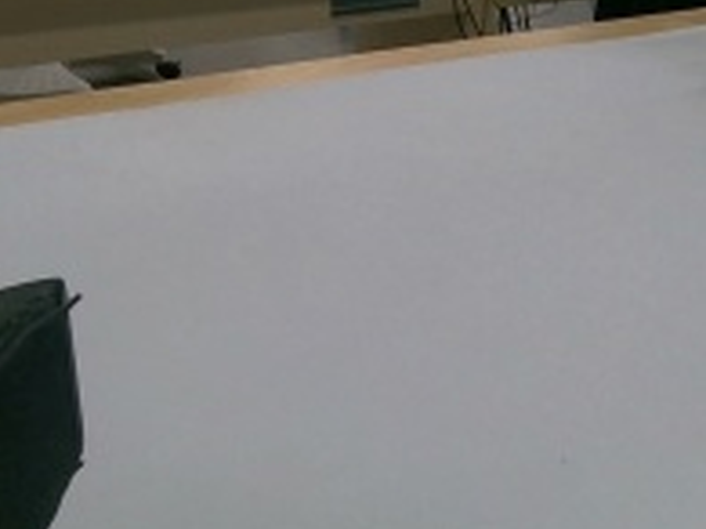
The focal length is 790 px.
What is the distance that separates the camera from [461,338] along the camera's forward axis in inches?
10.61

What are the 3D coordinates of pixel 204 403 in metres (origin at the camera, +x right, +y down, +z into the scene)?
(-0.045, 0.042, 0.240)

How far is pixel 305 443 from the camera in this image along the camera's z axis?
22.6cm

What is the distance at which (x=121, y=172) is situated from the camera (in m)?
0.372

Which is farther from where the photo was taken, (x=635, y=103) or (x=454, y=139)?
(x=635, y=103)

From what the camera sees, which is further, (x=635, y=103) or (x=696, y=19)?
(x=696, y=19)

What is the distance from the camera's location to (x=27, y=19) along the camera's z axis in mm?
1356

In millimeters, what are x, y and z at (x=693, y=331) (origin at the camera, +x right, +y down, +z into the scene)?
(119, 23, 274)

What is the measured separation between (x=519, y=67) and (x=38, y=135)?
0.300 meters

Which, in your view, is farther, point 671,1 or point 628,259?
point 671,1

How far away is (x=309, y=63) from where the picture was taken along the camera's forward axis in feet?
1.861

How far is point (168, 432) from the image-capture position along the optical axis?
0.229m

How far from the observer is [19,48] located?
1.375 metres

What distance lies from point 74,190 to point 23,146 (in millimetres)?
60

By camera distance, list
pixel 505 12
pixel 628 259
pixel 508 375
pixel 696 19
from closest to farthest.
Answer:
pixel 508 375
pixel 628 259
pixel 696 19
pixel 505 12

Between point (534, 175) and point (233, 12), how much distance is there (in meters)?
1.262

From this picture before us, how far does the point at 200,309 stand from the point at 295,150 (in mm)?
141

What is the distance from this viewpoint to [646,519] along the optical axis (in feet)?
0.670

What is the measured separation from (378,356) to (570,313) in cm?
7.5

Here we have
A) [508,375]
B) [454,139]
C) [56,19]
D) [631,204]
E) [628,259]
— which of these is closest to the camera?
[508,375]

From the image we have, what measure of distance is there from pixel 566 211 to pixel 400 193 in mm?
74

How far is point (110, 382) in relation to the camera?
9.74 inches

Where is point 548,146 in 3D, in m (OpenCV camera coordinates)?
(0.102, -0.061, 0.407)
